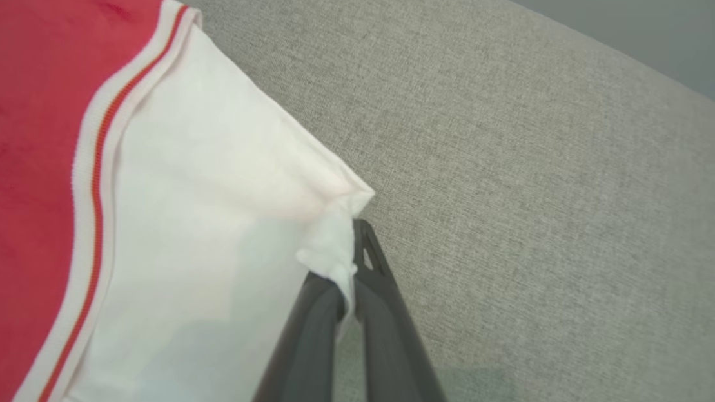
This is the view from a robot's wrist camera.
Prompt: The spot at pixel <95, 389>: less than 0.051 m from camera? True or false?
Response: False.

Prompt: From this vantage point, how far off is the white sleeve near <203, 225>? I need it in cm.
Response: Approximately 12.6 cm.

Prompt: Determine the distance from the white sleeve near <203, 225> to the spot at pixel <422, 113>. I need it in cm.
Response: Approximately 11.3 cm.

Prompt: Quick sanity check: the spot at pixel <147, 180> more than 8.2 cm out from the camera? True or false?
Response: True.

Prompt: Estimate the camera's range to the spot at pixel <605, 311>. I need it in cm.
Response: Approximately 15.2 cm.

